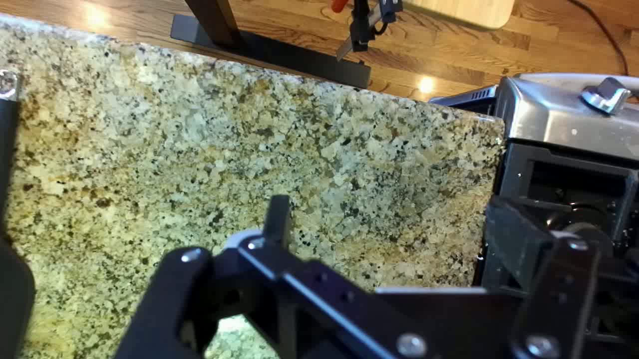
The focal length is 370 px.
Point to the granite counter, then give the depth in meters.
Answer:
(249, 149), 0.429 meters

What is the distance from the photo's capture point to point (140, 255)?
43.7 cm

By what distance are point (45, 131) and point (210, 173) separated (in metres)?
0.183

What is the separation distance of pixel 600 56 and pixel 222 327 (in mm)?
1838

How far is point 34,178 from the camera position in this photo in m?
0.411

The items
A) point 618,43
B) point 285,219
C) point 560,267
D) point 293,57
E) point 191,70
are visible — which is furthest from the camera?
point 618,43

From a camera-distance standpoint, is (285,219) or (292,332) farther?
(285,219)

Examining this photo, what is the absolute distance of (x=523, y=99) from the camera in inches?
19.92

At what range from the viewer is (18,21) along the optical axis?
0.387m

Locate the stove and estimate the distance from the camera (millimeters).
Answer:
(574,124), 501 millimeters

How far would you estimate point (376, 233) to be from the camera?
46.3cm

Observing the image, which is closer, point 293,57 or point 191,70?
point 191,70

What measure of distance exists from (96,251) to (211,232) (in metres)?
0.133

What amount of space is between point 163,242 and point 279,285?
0.391 meters

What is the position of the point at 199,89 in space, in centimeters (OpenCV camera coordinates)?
(-13.8, -10.2, 41.4)

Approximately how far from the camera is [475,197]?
46.9 centimetres

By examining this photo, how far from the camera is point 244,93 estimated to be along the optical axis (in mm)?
420

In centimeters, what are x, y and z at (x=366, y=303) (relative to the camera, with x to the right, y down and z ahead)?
(1.0, 2.8, 8.2)

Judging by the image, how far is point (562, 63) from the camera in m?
1.532
